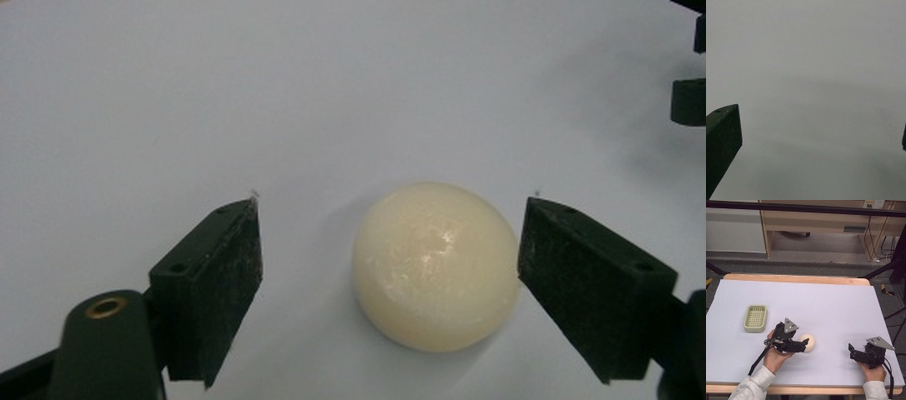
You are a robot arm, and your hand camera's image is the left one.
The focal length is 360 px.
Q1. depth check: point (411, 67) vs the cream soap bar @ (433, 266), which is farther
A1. The farther one is point (411, 67).

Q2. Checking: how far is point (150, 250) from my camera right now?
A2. Approximately 16.7 centimetres.

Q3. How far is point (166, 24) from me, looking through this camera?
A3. Point (166, 24) sits about 26.4 centimetres away.

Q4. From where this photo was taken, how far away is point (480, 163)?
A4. The depth is 20.5 centimetres.

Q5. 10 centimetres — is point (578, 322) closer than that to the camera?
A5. yes

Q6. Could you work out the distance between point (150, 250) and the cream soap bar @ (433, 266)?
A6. Roughly 12.8 centimetres.

